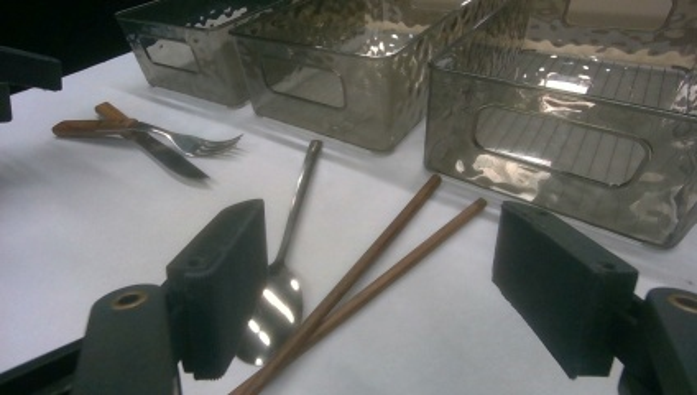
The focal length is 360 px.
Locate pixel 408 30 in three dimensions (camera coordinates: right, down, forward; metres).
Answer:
(0.080, -0.221, 0.471)

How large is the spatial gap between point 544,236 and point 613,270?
0.02 m

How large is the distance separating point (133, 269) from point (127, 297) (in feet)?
0.57

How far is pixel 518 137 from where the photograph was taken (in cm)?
20.2

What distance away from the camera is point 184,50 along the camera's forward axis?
1.105 feet

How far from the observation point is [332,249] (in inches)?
8.35

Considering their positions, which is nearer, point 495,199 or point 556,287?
point 556,287

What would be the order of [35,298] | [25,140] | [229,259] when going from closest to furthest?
[229,259]
[35,298]
[25,140]

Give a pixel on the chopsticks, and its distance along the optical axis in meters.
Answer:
(375, 250), 0.204 meters

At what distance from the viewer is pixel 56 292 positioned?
203mm

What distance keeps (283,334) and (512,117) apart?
16.6 cm

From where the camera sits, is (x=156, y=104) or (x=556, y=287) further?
(x=156, y=104)

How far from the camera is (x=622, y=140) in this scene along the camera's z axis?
172mm

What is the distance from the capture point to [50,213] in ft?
0.84

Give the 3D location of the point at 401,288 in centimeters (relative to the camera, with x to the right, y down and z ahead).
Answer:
(2.9, 4.8, 18.9)

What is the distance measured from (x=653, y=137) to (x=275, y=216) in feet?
0.68

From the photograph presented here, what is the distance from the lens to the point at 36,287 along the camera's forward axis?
0.679 feet

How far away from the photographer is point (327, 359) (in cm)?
16.4
